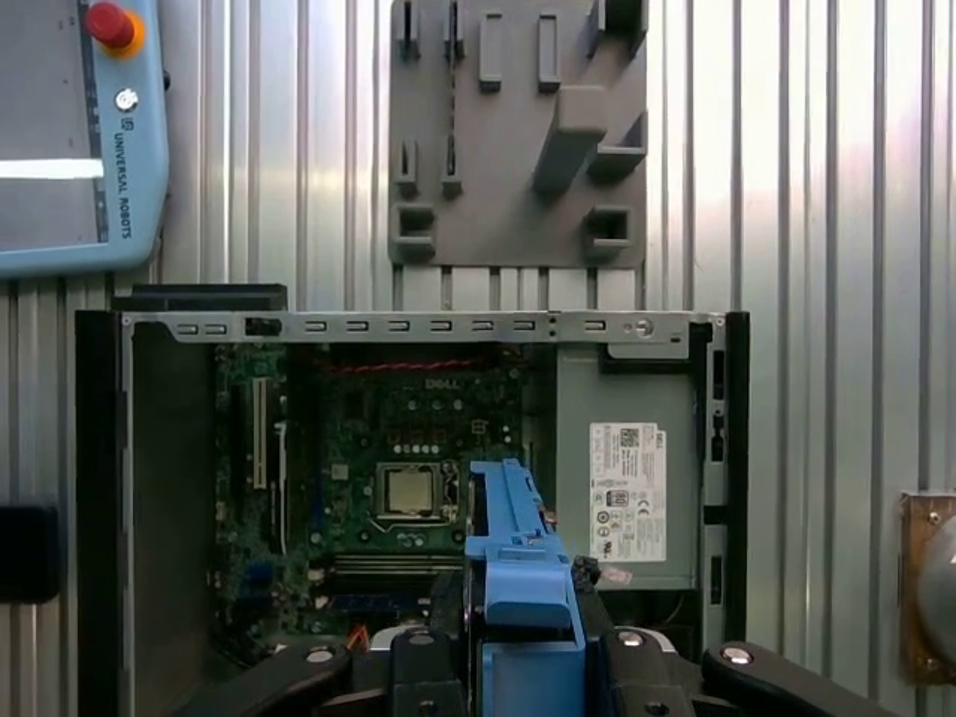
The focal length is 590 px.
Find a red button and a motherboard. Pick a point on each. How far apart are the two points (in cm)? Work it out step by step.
Red button: at (111, 26), depth ~ 42.4 cm
Motherboard: at (347, 447), depth ~ 46.8 cm
Gap across the image ~ 35.1 cm
Depth gap = 46.8 - 42.4 = 4.4 cm
Total distance = sqrt(gap across the image**2 + depth gap**2) = sqrt(35.1**2 + 4.4**2) = 35.4 cm
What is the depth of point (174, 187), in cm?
48.1
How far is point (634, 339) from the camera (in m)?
0.315
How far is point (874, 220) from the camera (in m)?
0.485
